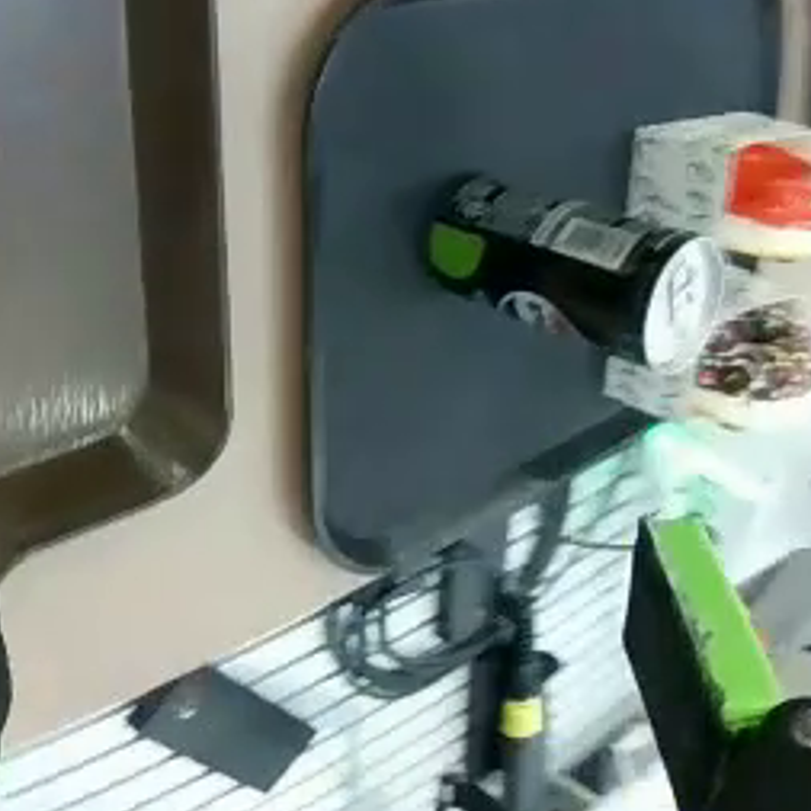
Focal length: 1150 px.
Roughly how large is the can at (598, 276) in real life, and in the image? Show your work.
True size ≈ 12.3 cm
Opposite edges: (431, 221), (717, 316)
Size in the image = √((717 − 431)² + (316 − 221)²) = 301 px
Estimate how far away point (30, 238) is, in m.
0.365
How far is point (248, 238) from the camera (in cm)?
42.5
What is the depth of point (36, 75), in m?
0.350
